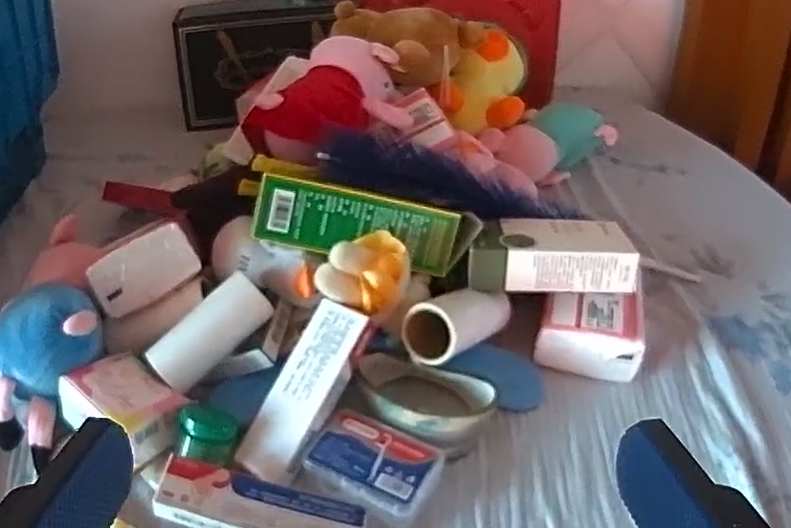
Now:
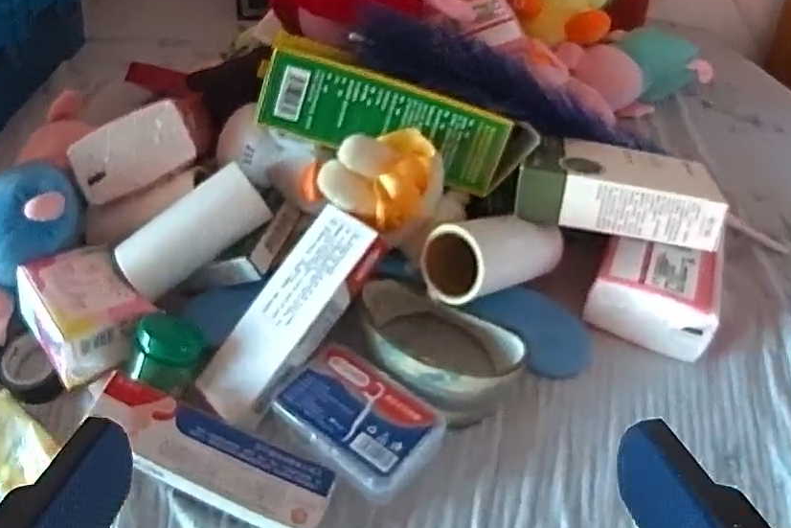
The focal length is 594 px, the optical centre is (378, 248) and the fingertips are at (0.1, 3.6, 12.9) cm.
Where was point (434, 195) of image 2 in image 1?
[405, 280]
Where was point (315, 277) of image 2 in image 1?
[323, 358]
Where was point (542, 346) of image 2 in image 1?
[506, 388]
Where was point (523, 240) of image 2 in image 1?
[479, 307]
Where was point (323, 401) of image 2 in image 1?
[345, 454]
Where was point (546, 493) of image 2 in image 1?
[530, 499]
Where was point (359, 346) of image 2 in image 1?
[363, 408]
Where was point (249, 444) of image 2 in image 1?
[294, 496]
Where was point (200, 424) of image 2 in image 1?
[252, 485]
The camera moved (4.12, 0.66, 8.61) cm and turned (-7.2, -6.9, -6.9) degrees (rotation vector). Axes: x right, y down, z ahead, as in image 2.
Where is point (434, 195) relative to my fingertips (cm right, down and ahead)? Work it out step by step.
Same point in image 1: (405, 280)
Lens distortion: small
Without the rotation = (405, 280) rotated by (7.2, 6.9, 6.9) degrees = (478, 213)
Shift in x = 478 - 434 = 44 px
Pixels from centre = 478 - 378 = 100 px
Depth = (focal length * move right - pixels from centre * move ahead) / shift = (594 * 4.12 - 100 * 8.61) / 44 = (2447.28 - 861) / 44 = 1586.28 / 44 = 36.1 cm
Right of the camera = (x - centre x) * depth / focal length = (434 - 378) * 36.1 / 594 = 3.4 cm
Down from the camera = (y - centre y) * depth / focal length = (195 - 248) * 36.1 / 594 = -3.2 cm
From the fingertips = (right, down, depth) - fingertips = (3.4, -3.2, 36.1) - (0.1, 3.6, 12.9) = (3.3, -6.8, 23.2) cm
If I closed now, would that point be between the fingertips? no
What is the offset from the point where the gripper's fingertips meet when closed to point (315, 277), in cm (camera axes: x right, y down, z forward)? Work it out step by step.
Same point in image 1: (323, 358)
Lens distortion: small
Without the rotation = (323, 358) rotated by (7.2, 6.9, 6.9) degrees = (387, 279)
Shift in x = 387 - 315 = 72 px
Pixels from centre = 387 - 378 = 9 px
Depth = (focal length * move right - pixels from centre * move ahead) / shift = (594 * 4.12 - 9 * 8.61) / 72 = (2447.28 - 77.49) / 72 = 2369.79 / 72 = 32.9 cm
Right of the camera = (x - centre x) * depth / focal length = (315 - 378) * 32.9 / 594 = -3.5 cm
Down from the camera = (y - centre y) * depth / focal length = (277 - 248) * 32.9 / 594 = 1.6 cm
From the fingertips = (right, down, depth) - fingertips = (-3.5, 1.6, 32.9) - (0.1, 3.6, 12.9) = (-3.6, -2.0, 20.0) cm
If I closed now, would that point be between the fingertips? no
